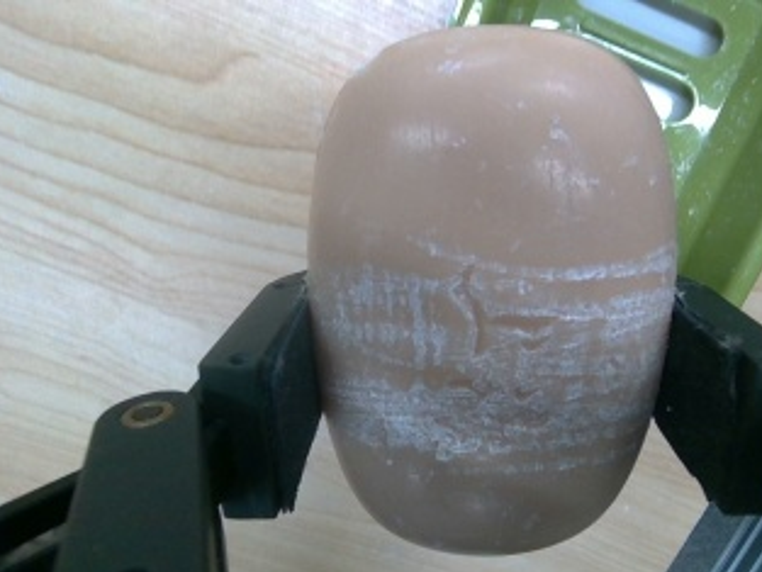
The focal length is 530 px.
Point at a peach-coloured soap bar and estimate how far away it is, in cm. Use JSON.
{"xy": [492, 212], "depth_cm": 6.7}
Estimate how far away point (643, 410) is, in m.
0.08
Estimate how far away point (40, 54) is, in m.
0.15
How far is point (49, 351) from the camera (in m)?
0.17
